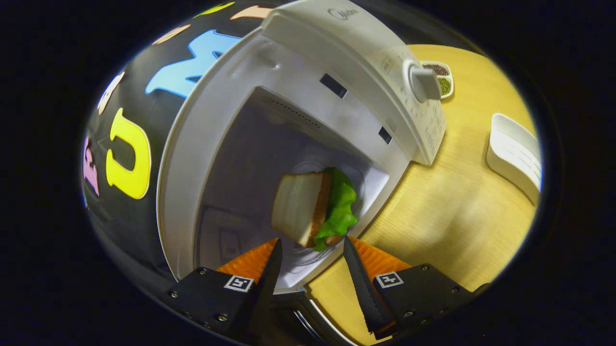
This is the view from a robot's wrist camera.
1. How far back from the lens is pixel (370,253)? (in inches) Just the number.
4.0
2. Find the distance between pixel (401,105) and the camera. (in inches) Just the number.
3.3
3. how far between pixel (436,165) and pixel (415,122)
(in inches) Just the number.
4.5
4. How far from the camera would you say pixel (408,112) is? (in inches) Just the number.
3.4
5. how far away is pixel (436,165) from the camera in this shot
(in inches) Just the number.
6.2
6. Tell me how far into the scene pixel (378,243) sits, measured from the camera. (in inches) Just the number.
7.3
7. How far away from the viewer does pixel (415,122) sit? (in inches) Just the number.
3.8
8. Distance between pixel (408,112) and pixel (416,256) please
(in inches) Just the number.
7.4
